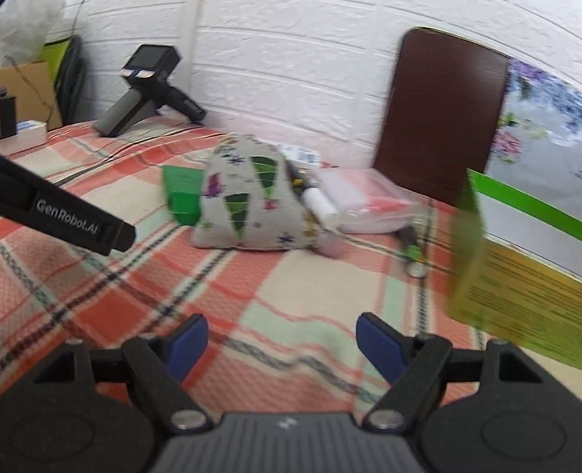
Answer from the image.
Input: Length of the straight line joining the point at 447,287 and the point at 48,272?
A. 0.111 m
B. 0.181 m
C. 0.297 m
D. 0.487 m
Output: C. 0.297 m
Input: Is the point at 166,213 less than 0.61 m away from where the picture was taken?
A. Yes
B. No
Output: A. Yes
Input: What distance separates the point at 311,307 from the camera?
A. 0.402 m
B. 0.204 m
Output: B. 0.204 m
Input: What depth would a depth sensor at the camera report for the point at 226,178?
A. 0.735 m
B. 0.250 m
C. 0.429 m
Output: B. 0.250 m
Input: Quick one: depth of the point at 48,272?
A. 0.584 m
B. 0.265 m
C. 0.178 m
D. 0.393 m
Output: C. 0.178 m
